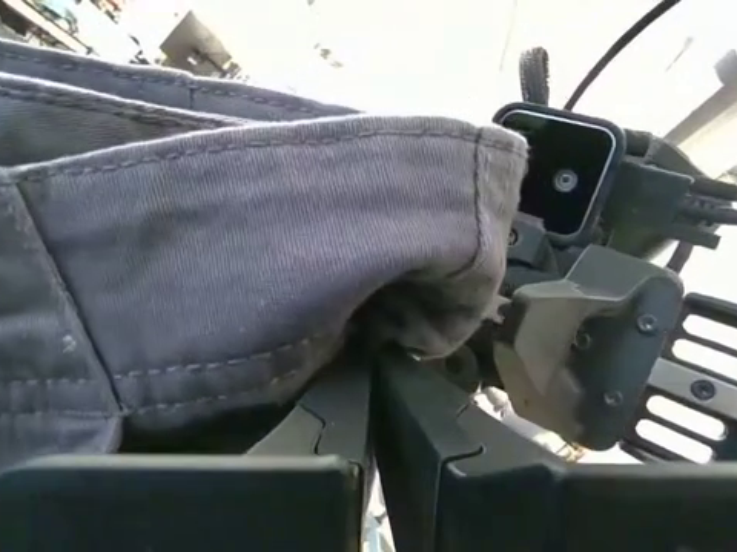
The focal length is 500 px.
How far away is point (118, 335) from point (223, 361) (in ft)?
0.06

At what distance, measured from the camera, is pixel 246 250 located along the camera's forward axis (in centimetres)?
8.4

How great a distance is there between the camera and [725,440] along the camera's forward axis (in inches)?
6.50

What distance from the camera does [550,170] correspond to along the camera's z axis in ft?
0.68

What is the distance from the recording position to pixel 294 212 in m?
0.08

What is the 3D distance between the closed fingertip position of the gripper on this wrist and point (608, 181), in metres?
0.14

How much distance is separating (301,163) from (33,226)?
4.7 centimetres

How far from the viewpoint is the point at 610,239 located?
0.696 ft

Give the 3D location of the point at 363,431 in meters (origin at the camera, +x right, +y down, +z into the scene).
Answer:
(-0.001, 0.021, 0.068)

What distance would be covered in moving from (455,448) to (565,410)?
0.11 meters

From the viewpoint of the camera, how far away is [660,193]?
0.669 feet

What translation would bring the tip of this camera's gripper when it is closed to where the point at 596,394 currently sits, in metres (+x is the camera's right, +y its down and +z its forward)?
(0.071, 0.017, 0.052)

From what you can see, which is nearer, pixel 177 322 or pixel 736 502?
pixel 736 502

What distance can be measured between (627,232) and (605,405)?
83 millimetres

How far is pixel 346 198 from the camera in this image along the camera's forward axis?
0.283 ft

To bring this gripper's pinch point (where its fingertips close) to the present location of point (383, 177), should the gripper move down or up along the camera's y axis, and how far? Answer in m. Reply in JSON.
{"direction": "up", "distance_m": 0.037}

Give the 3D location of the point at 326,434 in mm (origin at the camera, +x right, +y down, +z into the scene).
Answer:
(-6, 21, 66)

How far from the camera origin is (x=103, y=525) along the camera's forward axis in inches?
1.34

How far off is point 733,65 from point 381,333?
6.249 ft

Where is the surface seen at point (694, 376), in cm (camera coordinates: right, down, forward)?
(10.6, 3.3, 17.1)

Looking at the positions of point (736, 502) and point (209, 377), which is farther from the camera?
point (209, 377)

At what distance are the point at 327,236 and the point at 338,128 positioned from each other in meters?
0.02

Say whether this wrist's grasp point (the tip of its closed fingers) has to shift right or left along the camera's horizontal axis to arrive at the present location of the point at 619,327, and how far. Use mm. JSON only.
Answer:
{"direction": "right", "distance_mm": 76}

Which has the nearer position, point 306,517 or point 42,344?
point 306,517

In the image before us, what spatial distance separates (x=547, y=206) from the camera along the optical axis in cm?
20.8
